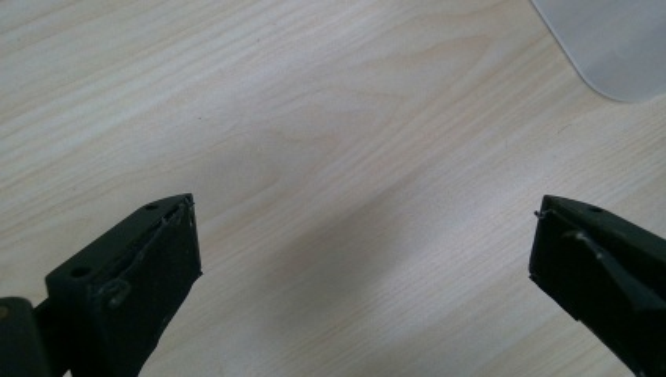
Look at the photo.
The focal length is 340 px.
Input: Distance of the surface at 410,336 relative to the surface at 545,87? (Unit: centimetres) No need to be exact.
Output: About 14 centimetres, straight-line.
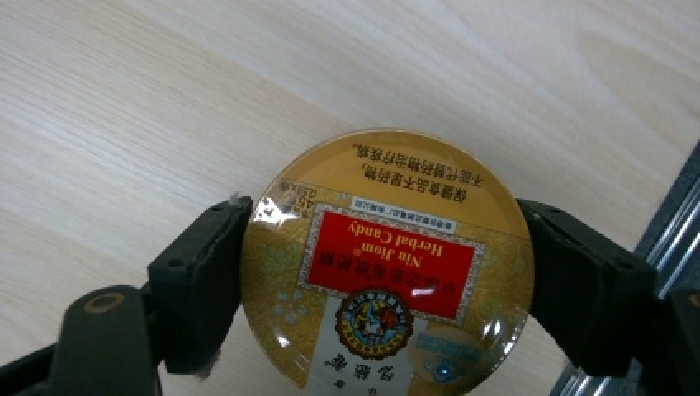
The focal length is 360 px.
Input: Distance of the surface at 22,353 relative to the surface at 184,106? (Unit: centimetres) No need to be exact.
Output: About 11 centimetres, straight-line.
